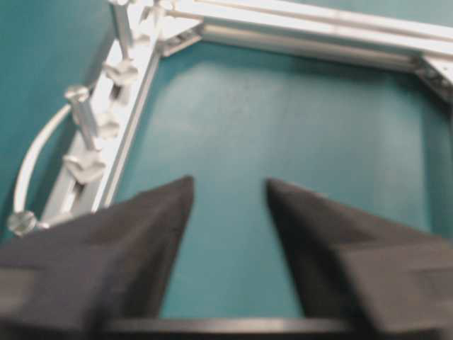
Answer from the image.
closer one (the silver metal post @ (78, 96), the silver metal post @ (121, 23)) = silver metal post @ (78, 96)
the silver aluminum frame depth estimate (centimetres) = 36.4
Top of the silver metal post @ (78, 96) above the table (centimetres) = 8.2
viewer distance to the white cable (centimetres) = 30.8
